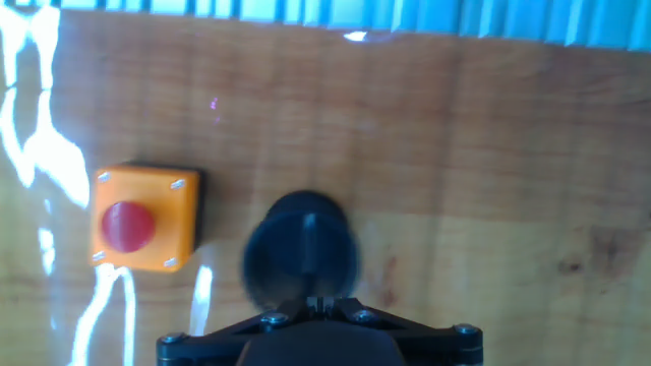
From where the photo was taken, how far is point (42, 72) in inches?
15.86

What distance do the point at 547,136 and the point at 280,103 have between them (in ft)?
0.791

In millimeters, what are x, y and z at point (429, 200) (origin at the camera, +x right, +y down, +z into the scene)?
(93, 20, 421)

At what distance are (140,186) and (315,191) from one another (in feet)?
0.485

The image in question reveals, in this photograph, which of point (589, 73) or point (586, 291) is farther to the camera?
point (586, 291)

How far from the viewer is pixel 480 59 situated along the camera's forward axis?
0.403 metres

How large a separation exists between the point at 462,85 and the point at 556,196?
135mm

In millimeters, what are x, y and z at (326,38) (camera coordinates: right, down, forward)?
(-2, -122, 400)

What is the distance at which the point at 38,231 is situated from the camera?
1.388 feet

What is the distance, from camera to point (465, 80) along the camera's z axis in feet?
1.331

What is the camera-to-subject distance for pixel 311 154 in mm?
415

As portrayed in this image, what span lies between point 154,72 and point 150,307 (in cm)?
21.7

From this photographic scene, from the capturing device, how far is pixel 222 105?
408 mm

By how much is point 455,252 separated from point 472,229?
27mm

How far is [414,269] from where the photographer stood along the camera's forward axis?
43.0 centimetres

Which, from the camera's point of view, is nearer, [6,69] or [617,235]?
[6,69]

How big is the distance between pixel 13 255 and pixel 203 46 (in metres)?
0.262

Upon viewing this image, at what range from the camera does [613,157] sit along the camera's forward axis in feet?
1.368

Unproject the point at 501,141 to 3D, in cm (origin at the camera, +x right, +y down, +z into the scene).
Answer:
(15.6, -3.3, 41.4)

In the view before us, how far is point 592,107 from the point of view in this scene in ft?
1.345
